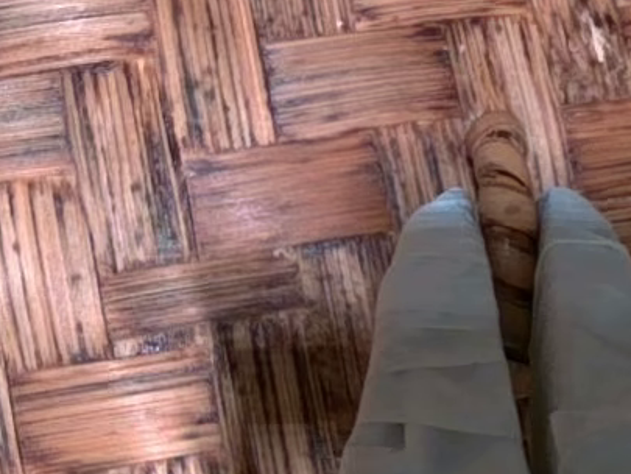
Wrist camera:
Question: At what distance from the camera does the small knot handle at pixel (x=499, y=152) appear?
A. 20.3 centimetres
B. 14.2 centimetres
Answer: B. 14.2 centimetres

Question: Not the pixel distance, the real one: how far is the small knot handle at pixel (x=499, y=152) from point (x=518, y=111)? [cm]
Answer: 0.7 centimetres

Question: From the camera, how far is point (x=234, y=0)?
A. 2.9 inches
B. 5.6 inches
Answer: B. 5.6 inches

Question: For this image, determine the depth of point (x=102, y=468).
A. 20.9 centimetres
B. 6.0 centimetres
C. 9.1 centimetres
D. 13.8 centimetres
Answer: D. 13.8 centimetres

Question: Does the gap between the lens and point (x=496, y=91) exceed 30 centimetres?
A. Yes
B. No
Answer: B. No

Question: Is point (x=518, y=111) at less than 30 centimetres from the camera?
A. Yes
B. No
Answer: A. Yes

